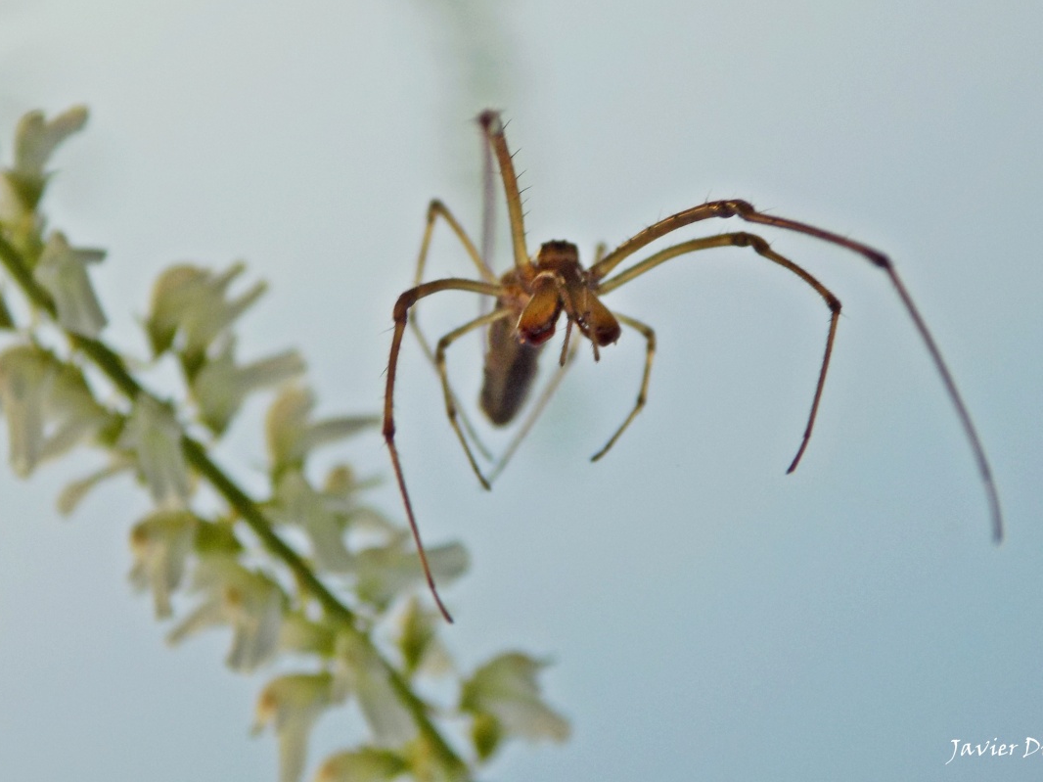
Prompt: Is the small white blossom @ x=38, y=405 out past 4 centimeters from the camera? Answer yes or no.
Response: yes

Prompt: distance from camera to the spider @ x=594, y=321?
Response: 7.3 centimeters

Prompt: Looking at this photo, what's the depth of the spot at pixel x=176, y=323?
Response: 6.8 centimeters

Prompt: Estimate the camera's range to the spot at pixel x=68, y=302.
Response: 6.1 centimeters

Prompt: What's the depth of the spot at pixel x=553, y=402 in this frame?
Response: 8.0 centimeters

